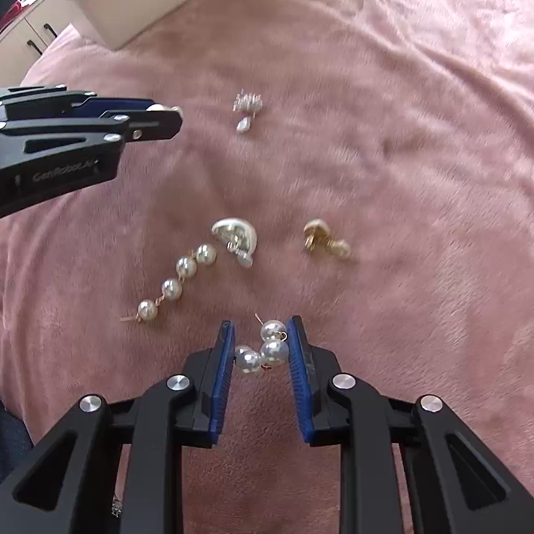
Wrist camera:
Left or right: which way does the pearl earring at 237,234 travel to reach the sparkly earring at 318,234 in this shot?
Right.
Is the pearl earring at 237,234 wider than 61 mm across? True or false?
False.
